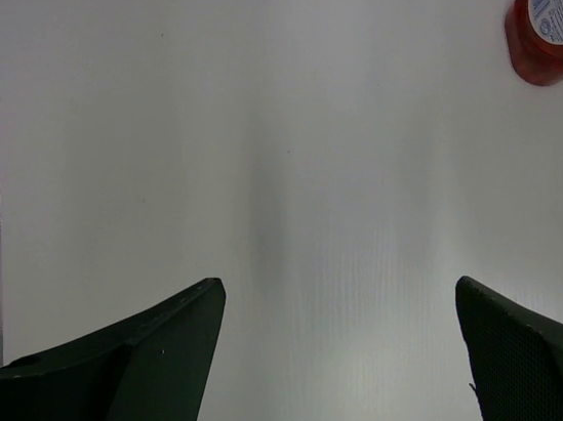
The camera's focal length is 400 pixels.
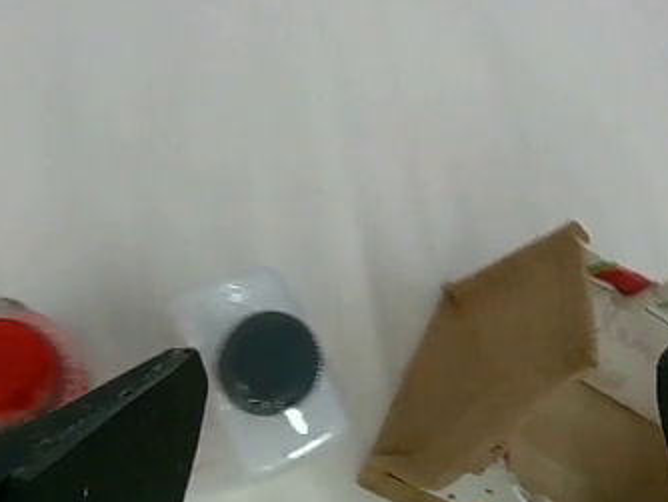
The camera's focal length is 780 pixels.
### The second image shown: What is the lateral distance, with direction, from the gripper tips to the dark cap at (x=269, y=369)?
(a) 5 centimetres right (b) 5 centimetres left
(b)

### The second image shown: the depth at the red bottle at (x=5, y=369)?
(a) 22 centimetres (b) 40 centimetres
(a)

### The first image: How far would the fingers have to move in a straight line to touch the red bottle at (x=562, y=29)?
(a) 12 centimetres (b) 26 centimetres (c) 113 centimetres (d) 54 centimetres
(b)

